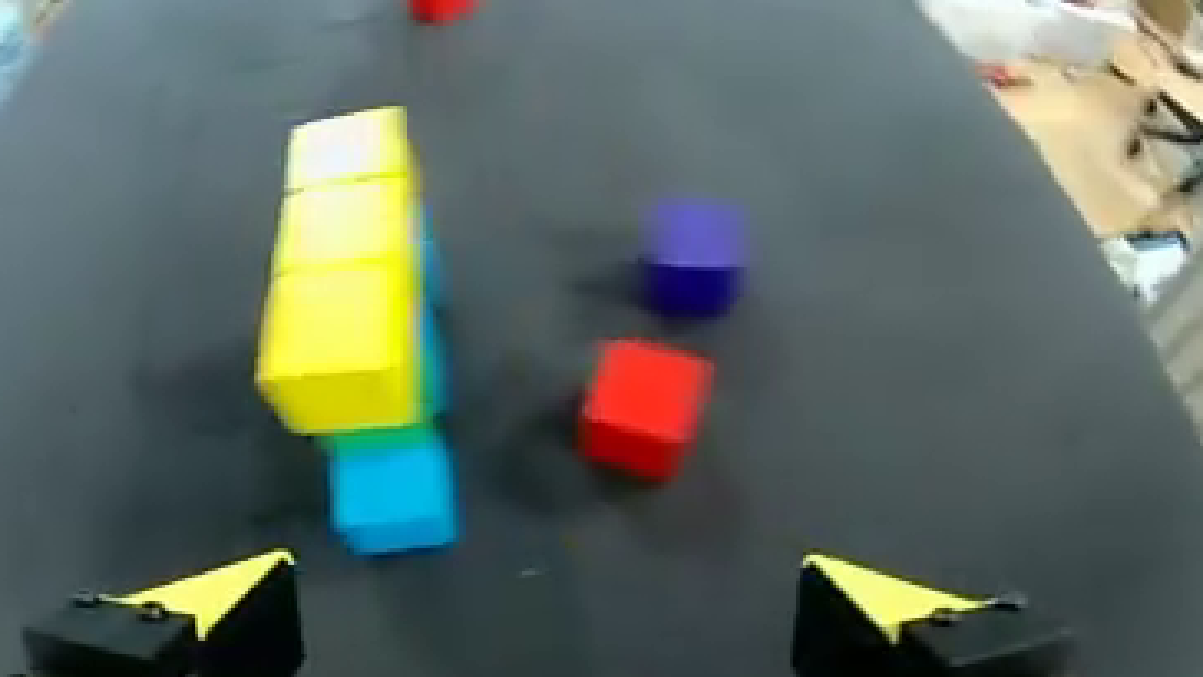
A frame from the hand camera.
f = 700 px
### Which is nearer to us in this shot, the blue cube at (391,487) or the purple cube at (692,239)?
blue cube

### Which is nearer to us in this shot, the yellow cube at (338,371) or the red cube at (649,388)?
yellow cube

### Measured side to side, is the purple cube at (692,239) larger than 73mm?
Nope

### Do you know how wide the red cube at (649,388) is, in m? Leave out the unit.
0.033

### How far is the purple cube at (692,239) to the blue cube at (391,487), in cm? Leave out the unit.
13.4

